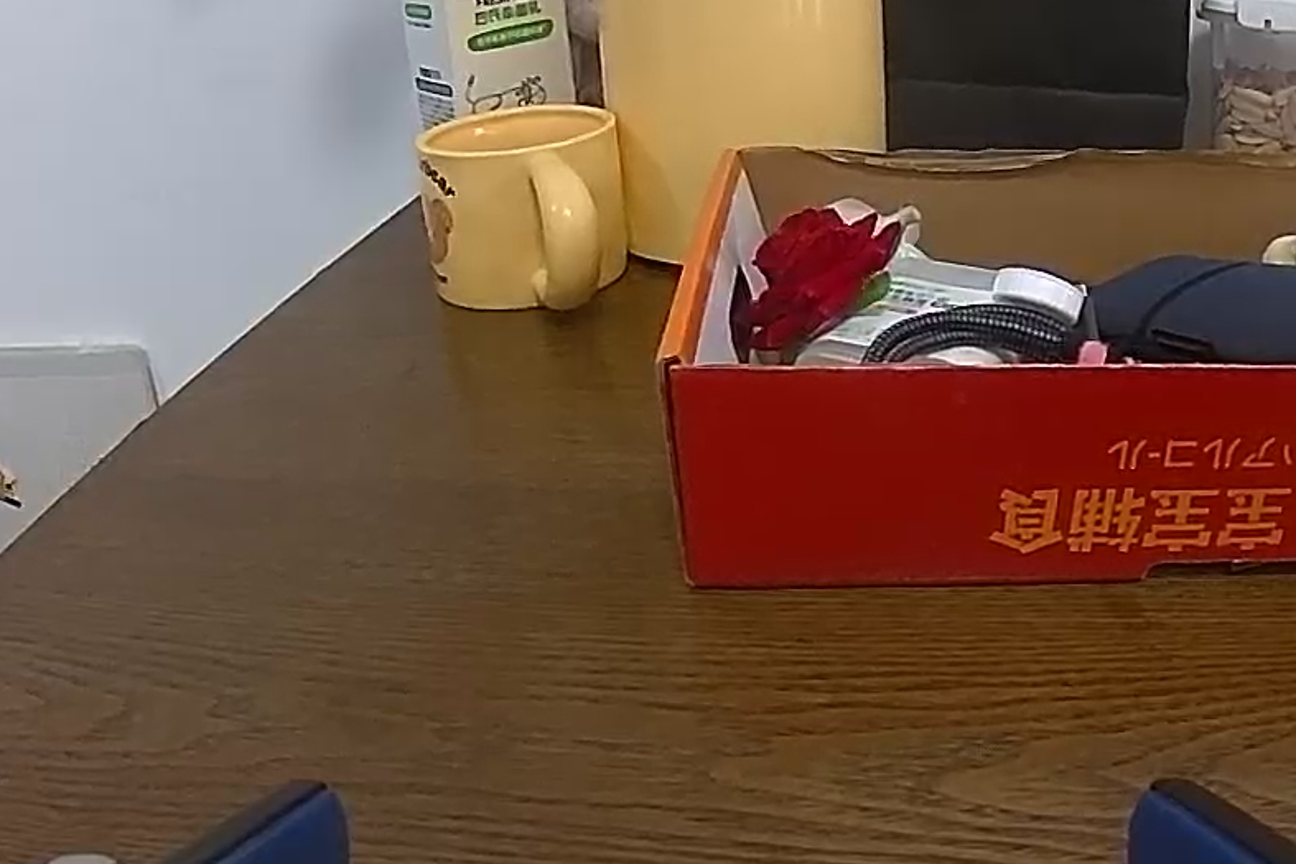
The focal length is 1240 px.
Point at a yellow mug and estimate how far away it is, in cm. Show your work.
Location: (524, 222)
Opposite edges: (423, 220), (623, 200)
Apparent span = √((623 − 423)² + (220 − 200)²) = 201 px
True span ≈ 9.3 cm
Depth = focal length × true span ÷ apparent span = 1240 × 9.3 ÷ 201 = 57.4 cm
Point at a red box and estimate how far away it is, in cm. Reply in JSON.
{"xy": [809, 476], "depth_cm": 32.8}
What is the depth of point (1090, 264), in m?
0.523
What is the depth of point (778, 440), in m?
0.322
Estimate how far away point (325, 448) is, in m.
0.448
